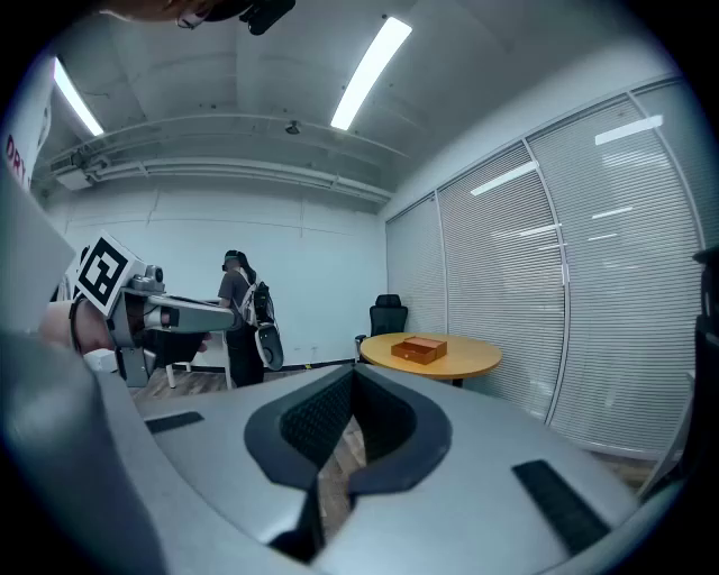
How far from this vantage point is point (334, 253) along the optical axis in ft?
8.795

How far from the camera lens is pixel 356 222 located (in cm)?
288.1

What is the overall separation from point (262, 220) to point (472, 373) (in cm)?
290.5

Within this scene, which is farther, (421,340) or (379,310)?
(379,310)

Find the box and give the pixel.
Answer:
[419, 350]

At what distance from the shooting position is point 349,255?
278.4 cm

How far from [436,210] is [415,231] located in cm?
41.9

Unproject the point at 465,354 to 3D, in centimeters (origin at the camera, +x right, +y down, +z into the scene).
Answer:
(66.7, 44.5, 92.0)

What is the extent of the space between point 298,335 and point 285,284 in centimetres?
76.6

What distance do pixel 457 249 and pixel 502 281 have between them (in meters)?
0.565

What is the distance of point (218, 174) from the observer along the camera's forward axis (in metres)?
1.693

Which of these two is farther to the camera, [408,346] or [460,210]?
[460,210]

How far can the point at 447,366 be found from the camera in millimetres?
763

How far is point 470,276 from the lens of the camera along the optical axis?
1.467 meters

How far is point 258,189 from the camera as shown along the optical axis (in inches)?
88.59

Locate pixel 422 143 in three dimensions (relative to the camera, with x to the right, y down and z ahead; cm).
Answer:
(90.2, -200.2, 192.1)

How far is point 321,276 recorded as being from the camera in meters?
2.572

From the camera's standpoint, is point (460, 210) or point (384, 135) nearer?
point (460, 210)
